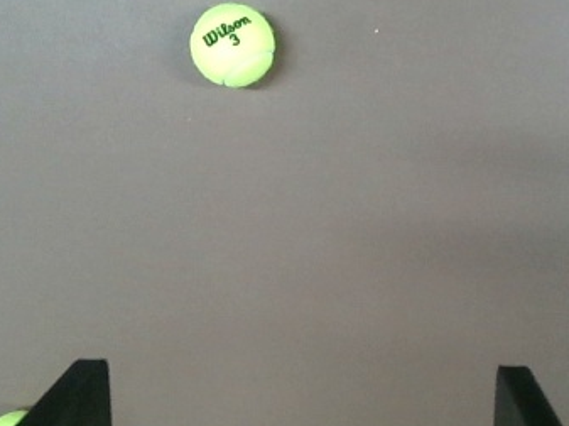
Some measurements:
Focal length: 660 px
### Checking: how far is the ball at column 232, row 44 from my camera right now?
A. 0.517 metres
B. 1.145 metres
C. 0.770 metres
A.

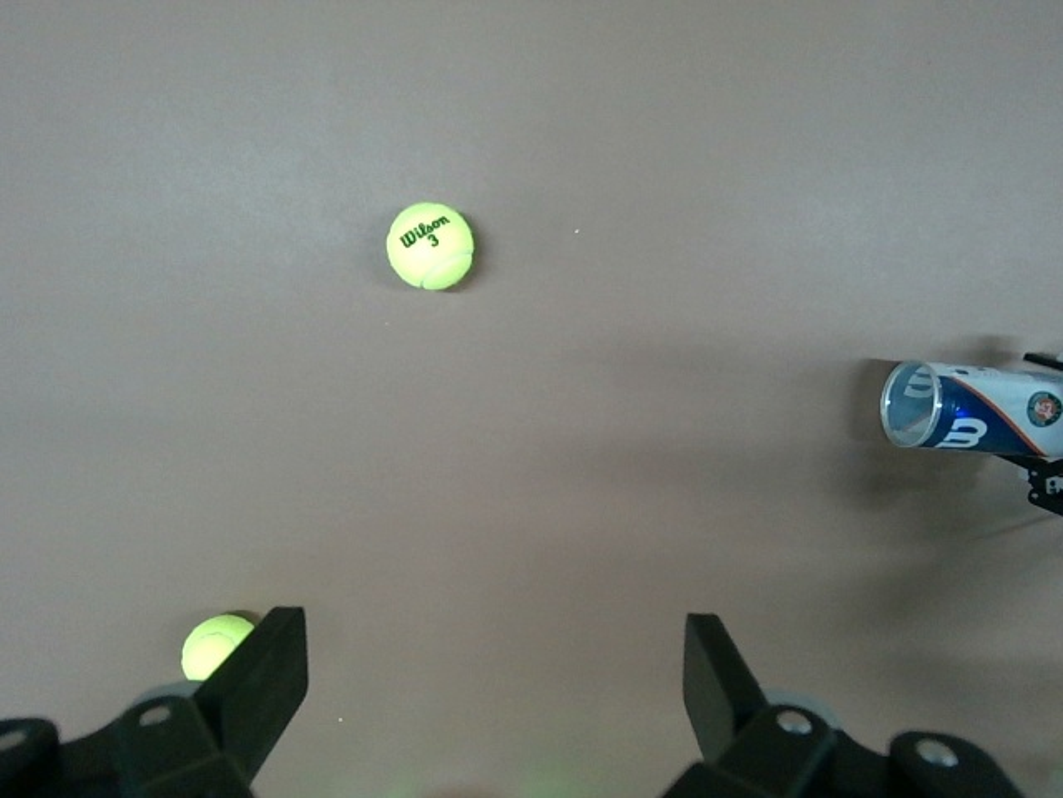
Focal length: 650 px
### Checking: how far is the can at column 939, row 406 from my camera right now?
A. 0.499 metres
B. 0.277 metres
A.

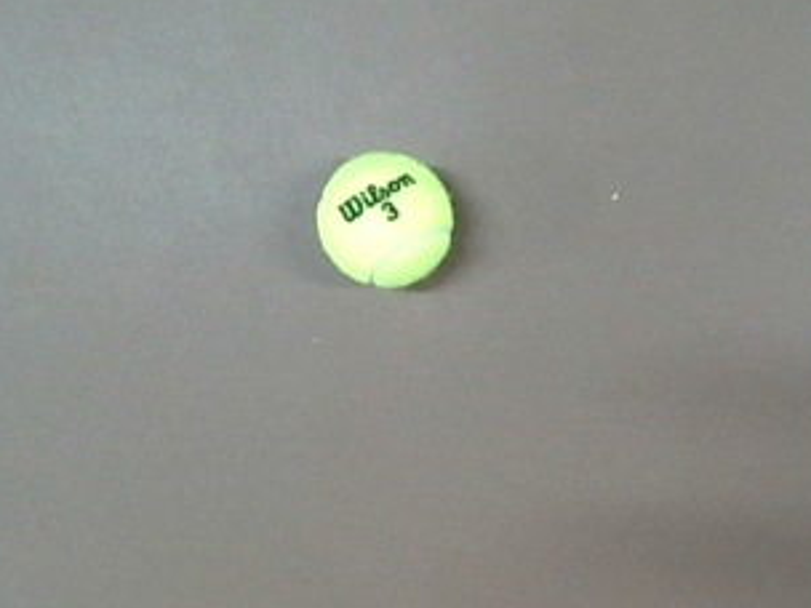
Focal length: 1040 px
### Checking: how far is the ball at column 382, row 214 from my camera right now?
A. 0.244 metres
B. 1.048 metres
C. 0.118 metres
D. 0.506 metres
D.

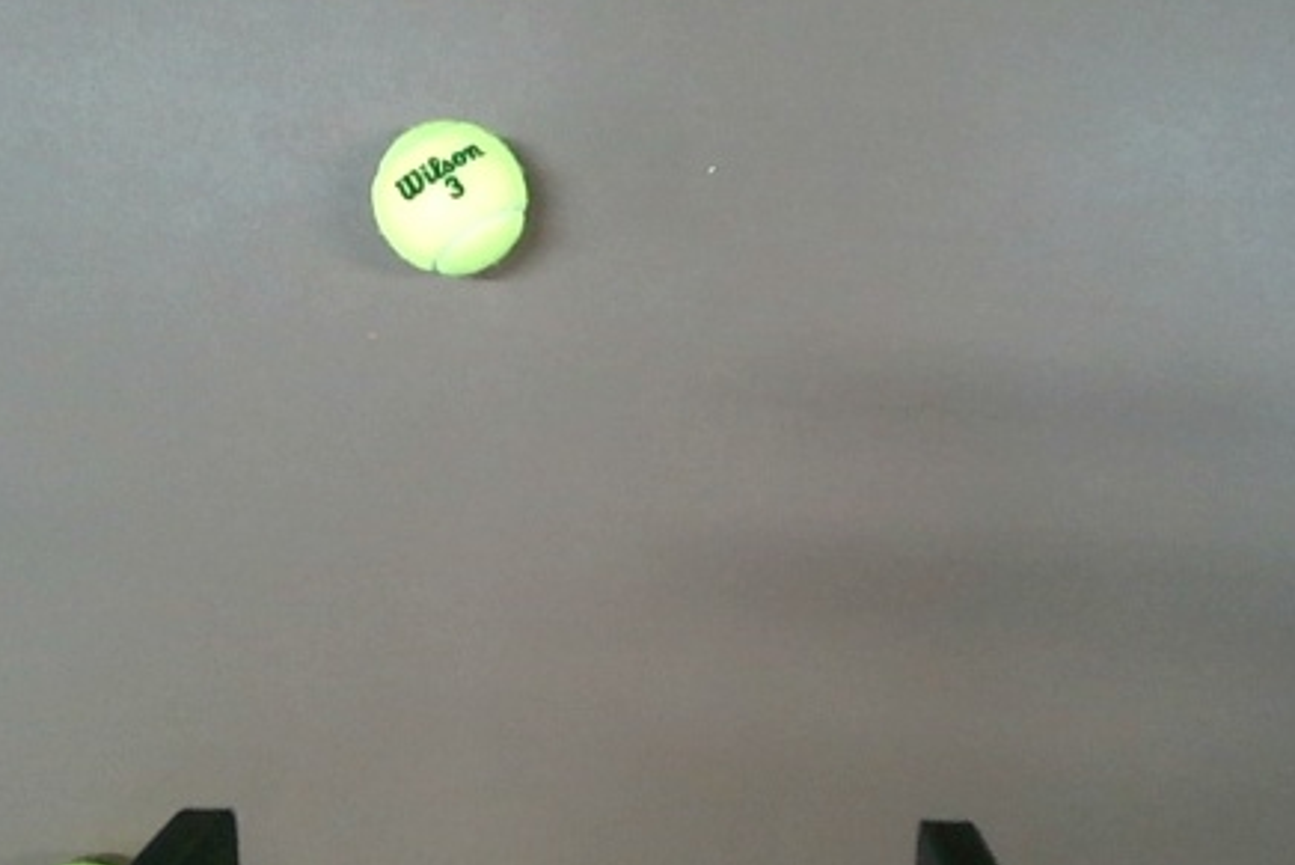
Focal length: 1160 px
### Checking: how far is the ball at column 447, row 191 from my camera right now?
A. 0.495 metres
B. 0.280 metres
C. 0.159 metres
A.

